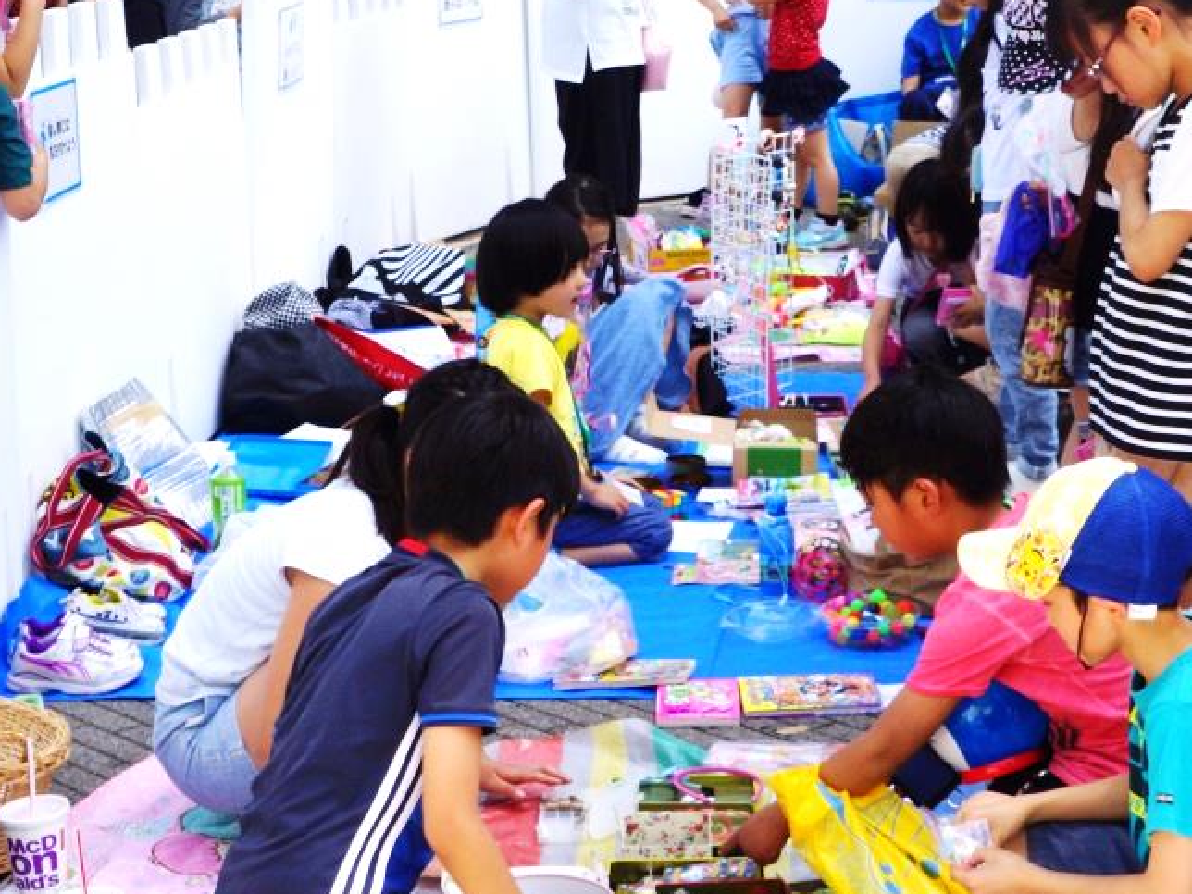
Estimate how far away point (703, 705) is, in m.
5.516
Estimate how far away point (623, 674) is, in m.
5.742
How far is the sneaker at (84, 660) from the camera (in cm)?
569.1
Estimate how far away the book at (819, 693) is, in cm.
555.7
